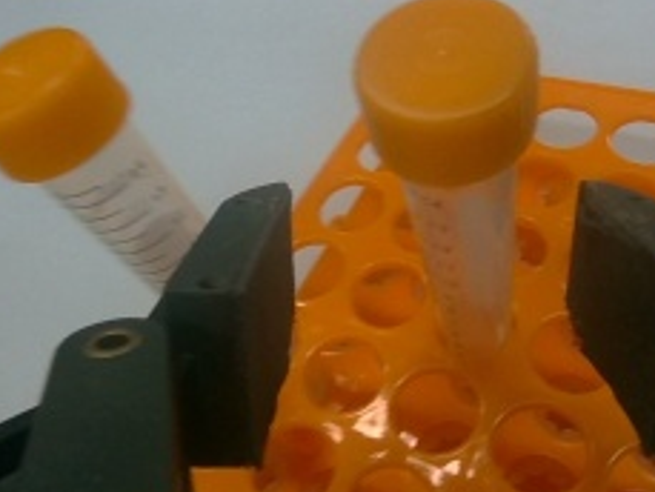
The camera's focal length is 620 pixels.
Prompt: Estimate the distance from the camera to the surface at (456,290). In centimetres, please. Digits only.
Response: 10.7

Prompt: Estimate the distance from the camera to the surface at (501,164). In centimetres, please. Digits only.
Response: 7.1

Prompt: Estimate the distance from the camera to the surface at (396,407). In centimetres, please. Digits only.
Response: 13.3

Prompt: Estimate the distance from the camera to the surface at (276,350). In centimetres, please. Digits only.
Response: 8.9

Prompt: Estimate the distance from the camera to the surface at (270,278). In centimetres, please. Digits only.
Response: 8.6

